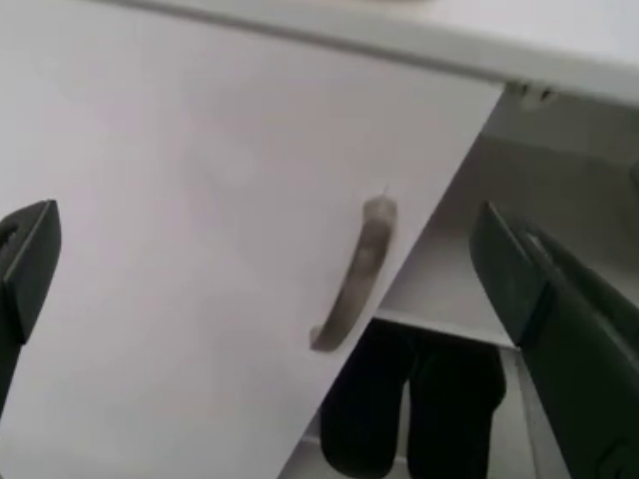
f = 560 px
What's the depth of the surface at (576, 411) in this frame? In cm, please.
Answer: The depth is 9.5 cm.
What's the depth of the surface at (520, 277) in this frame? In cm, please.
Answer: The depth is 11.2 cm.
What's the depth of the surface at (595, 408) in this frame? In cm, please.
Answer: The depth is 9.0 cm.
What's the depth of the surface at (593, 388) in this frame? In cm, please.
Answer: The depth is 9.0 cm.
